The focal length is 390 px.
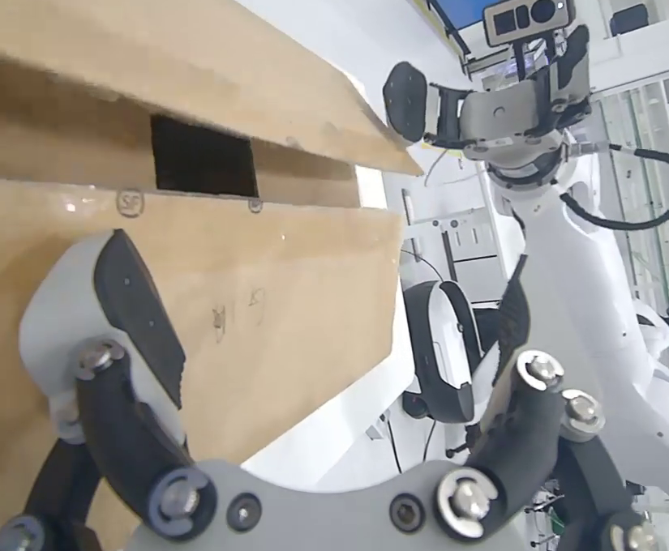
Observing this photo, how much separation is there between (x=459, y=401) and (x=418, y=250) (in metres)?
1.031

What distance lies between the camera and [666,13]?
5.689 metres

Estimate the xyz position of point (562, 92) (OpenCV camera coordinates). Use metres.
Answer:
(0.139, -0.111, 0.226)

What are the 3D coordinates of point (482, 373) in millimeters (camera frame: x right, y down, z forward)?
(740, 488, 1987)

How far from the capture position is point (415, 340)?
194.9cm

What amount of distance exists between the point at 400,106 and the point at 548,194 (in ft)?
0.565

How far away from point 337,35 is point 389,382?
2.073 metres

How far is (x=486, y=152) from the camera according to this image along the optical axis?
0.978ft

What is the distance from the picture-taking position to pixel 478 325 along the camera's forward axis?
7.597 feet

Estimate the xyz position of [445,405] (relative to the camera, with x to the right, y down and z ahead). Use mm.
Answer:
(548, 642, 1975)

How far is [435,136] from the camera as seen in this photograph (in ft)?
0.921

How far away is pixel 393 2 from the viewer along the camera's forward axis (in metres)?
2.920

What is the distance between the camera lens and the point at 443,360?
1917 mm

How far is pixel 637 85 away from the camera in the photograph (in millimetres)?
5592

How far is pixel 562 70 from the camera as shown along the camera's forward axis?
22.1cm
